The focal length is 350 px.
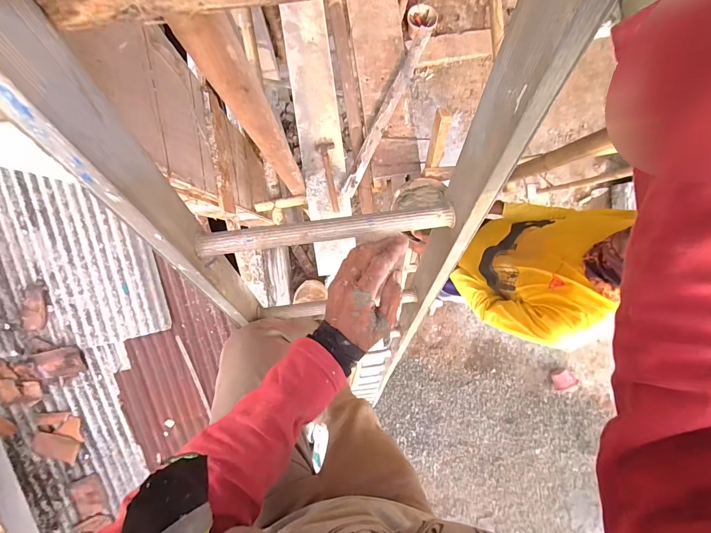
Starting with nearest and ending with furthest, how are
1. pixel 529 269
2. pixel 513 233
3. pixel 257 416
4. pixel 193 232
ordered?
pixel 257 416 → pixel 193 232 → pixel 529 269 → pixel 513 233

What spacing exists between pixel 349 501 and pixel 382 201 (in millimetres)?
1259

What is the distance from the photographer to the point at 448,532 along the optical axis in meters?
0.320

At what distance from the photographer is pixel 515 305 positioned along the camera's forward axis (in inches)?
41.22

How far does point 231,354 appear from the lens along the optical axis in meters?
0.564

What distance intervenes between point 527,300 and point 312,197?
941mm

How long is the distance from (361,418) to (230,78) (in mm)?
714

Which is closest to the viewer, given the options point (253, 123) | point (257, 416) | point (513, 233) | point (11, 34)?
point (11, 34)

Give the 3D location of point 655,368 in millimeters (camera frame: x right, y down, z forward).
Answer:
(159, 54, 183)

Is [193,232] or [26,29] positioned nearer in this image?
[26,29]

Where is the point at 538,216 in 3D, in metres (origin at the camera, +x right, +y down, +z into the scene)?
(0.644, -0.174, 1.215)

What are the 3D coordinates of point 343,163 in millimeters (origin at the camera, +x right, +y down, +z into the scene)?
(-53, -450, 1502)

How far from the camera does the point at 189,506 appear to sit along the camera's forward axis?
197 millimetres

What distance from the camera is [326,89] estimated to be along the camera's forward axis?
1.468m

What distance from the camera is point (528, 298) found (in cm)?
99.3

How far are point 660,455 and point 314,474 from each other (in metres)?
0.507

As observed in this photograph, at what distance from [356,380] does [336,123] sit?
152.2 cm

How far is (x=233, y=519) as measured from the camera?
341mm

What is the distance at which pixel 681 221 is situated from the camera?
0.164 meters

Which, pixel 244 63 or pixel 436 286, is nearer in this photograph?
pixel 244 63

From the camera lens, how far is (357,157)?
1.470 meters

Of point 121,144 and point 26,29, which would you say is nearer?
point 26,29

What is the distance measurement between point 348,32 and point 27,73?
155.8 centimetres
